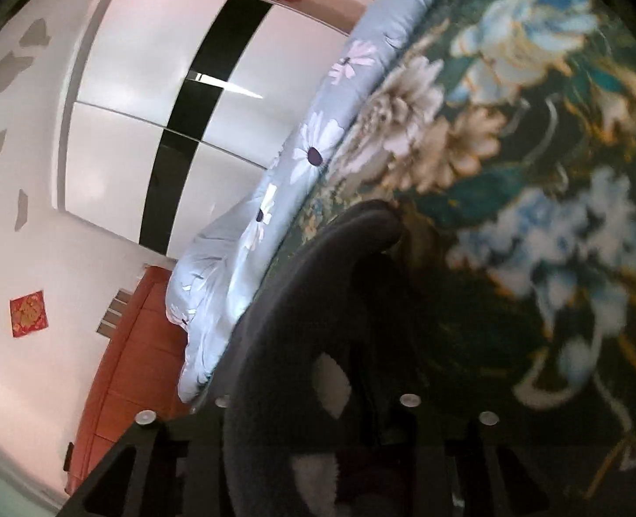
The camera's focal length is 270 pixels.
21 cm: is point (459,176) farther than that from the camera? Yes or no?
No.
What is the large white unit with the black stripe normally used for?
It looks like a wardrobe, which is normally used for storing clothes.
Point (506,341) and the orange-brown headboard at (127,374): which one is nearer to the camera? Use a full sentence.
Between the orange-brown headboard at (127,374) and point (506,341), the nearer to the camera turns out to be point (506,341).
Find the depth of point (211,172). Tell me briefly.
The depth of point (211,172) is 162.5 cm.
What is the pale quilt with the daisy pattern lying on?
The dark floral bedding
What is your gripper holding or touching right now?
It appears to be touching a dark grey, soft fabric item with light spots.
